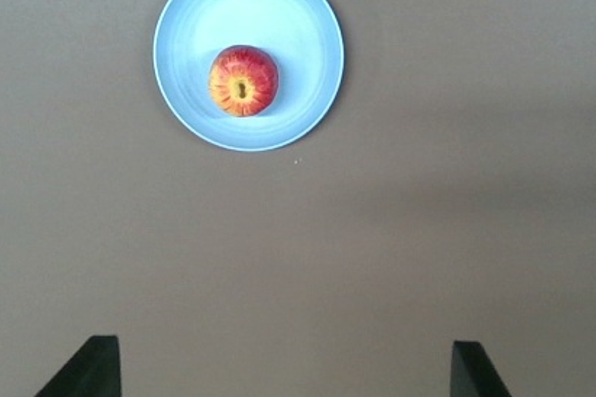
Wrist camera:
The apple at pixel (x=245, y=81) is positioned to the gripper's left.
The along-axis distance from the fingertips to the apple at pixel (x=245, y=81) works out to 16 in.
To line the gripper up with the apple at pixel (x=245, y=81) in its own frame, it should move 3 in left and 4 in up.
